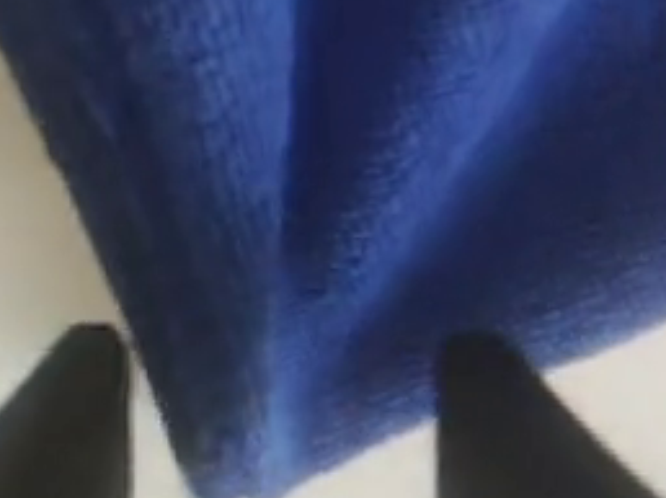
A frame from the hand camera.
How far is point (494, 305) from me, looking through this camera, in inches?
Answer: 5.3 in
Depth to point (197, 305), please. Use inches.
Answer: 4.9 in
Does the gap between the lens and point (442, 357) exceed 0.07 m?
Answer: Yes
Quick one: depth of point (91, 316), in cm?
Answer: 14.6 cm
